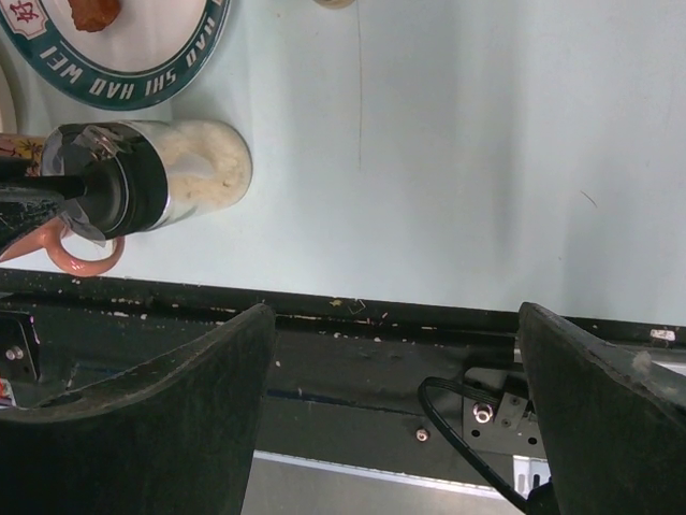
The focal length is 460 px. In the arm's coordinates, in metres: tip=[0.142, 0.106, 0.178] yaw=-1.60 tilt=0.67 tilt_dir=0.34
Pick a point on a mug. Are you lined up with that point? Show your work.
Mug: pixel (16, 145)
Going straight down, the gripper lands at: (469, 221)
Gap right in the image ≈ -0.271 m
Gap up in the image ≈ 0.049 m
Image right, in the arm's axes = (cos(yaw), sin(yaw)) = (cos(-1.60), sin(-1.60)) = (-0.029, -1.000)
Image up, in the arm's axes = (-sin(yaw), cos(yaw)) = (1.000, -0.029)
Move = gap right × image right + gap up × image up = -0.271 × (-0.029, -1.000) + 0.049 × (1.000, -0.029) = (0.057, 0.270) m
Goal = tip + move = (0.142, 0.106) + (0.057, 0.270) = (0.199, 0.376) m
Distance to move = √(0.057² + 0.270²) = 0.276 m
Lined up (within 0.02 m)? 0.276 ≥ 0.02, so no
